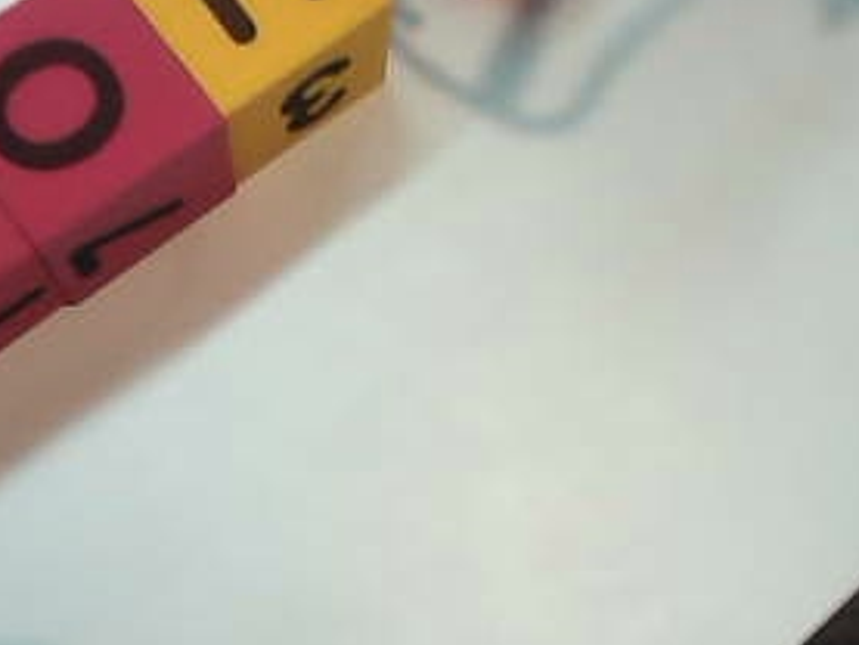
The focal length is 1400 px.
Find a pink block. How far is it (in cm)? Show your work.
Pixel: (69, 103)
Opposite edges: (2, 13), (165, 236)
Apparent size = √((165 - 2)² + (236 - 13)²) = 276 px
Real size ≈ 6.4 cm
Depth = focal length × real size / apparent size = 1400 × 6.4 / 276 = 32.5 cm
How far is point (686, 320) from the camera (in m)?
0.37
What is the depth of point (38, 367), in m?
0.35
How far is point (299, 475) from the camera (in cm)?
35.1
